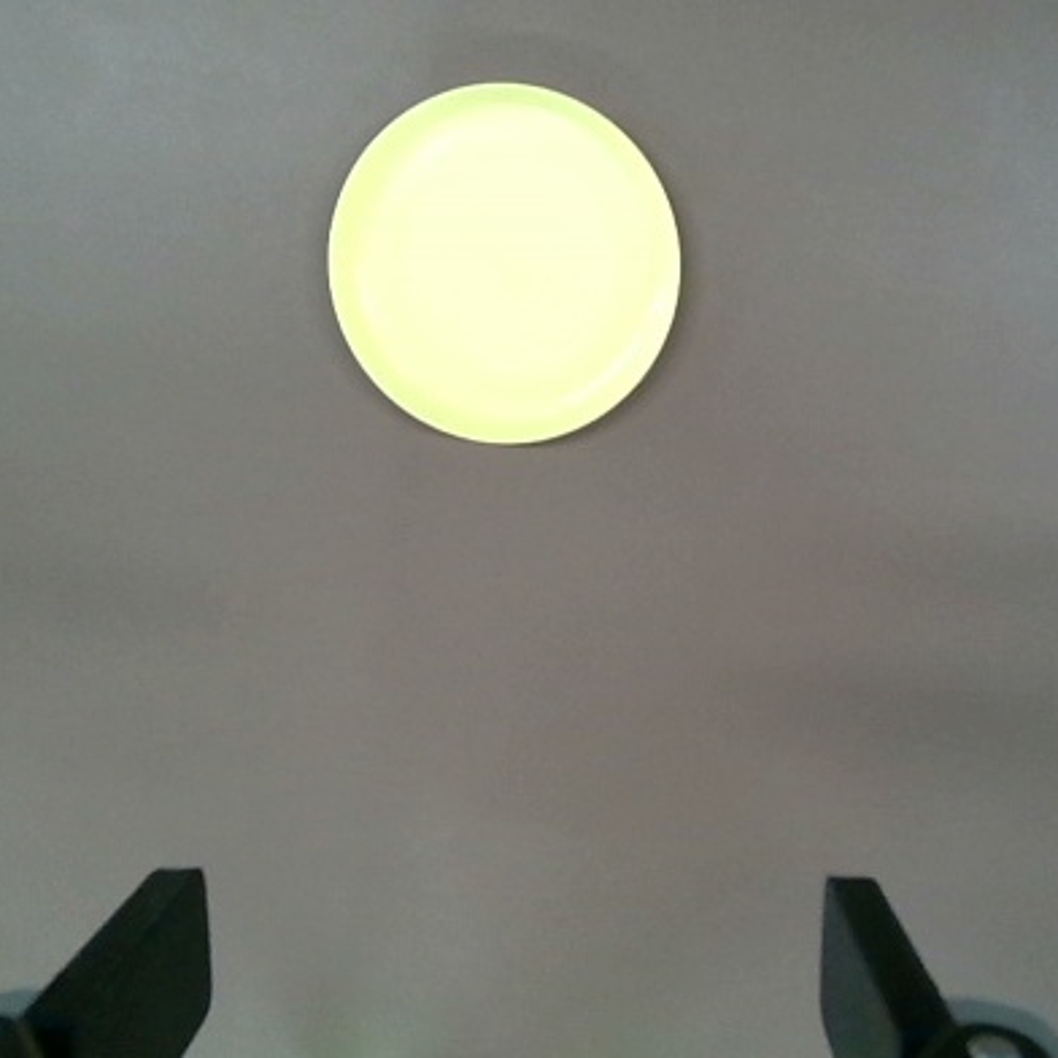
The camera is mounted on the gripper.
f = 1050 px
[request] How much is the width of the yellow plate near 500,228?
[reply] 18.5 cm
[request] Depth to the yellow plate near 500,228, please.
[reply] 55.7 cm
